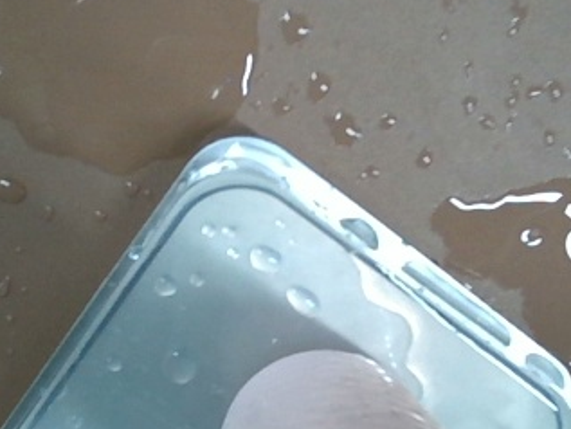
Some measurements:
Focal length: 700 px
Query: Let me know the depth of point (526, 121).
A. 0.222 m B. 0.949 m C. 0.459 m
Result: A. 0.222 m
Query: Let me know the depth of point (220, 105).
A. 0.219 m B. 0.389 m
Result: A. 0.219 m
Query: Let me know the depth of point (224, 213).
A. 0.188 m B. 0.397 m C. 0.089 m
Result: A. 0.188 m
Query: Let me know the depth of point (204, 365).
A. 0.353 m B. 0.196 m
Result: B. 0.196 m
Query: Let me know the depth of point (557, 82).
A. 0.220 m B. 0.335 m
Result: A. 0.220 m
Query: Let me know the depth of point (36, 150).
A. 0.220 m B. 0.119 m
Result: A. 0.220 m
